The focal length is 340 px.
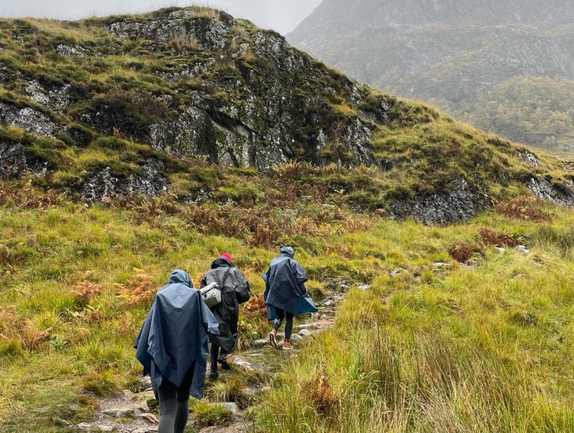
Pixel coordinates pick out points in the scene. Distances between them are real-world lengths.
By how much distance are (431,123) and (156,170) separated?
16.8 m

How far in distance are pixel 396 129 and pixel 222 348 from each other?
1889cm

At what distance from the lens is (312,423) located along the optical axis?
3.29 m

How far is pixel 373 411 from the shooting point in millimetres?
3217

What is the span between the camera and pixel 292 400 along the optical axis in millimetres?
3518

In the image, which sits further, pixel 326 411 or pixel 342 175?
pixel 342 175

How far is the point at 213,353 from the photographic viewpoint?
506 centimetres

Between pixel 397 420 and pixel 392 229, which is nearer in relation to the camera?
pixel 397 420

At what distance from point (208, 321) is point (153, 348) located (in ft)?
1.88

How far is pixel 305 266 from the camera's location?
382 inches

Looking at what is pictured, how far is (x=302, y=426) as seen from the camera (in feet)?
10.7

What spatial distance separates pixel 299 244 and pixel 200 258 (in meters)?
3.26

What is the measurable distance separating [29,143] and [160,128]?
482 centimetres

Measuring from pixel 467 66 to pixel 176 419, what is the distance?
8966 centimetres

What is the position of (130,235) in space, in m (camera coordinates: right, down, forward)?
(-4.50, 0.54, 9.86)

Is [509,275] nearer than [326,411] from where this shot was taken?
No

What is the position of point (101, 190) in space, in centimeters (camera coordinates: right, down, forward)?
(-649, -91, 1199)

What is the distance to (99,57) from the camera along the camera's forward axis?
17578mm

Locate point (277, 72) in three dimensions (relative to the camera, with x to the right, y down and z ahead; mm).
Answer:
(-536, -8359, 19812)

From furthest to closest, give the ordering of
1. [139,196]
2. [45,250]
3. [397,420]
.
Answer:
[139,196], [45,250], [397,420]

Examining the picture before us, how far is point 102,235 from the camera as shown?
950 cm

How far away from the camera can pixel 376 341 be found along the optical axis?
4.41m

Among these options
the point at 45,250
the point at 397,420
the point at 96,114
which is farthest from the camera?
the point at 96,114
